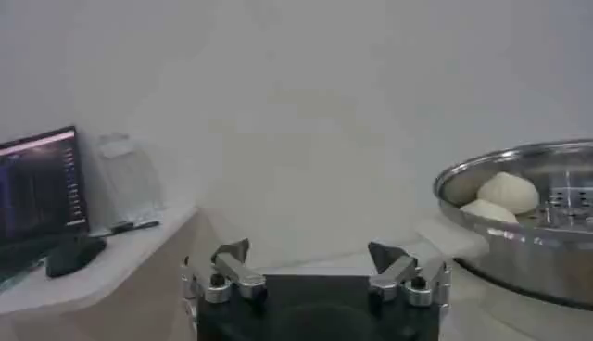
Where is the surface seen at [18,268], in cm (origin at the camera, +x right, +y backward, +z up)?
(-50.2, -55.2, -17.6)

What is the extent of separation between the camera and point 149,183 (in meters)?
0.74

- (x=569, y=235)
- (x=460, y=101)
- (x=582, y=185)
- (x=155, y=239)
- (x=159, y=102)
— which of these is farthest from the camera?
(x=159, y=102)

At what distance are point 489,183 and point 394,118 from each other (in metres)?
0.26

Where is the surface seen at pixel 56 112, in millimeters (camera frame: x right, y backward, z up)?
(-577, -733, 142)

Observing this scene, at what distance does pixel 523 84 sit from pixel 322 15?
1.417 feet

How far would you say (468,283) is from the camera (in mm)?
341

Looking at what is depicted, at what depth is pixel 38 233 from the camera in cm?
72.7

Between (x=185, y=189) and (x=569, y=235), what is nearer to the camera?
(x=569, y=235)

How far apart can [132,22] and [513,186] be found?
0.80 meters

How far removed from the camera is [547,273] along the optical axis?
267mm

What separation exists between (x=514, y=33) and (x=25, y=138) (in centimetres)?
112.4

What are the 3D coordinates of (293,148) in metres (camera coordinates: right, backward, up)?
(-0.003, -0.699, 0.051)

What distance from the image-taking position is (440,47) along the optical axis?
62.4 centimetres

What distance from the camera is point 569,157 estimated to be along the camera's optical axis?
441mm

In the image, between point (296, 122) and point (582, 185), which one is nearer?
point (582, 185)

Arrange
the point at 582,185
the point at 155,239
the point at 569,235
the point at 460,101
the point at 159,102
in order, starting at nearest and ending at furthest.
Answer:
the point at 569,235
the point at 582,185
the point at 155,239
the point at 460,101
the point at 159,102

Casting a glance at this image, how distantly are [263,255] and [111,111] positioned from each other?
0.50m

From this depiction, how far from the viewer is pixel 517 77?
61.5 cm

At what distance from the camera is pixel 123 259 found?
50.0 centimetres

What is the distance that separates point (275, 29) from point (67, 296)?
59.3cm

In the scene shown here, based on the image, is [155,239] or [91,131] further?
[91,131]

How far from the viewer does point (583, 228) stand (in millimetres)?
370
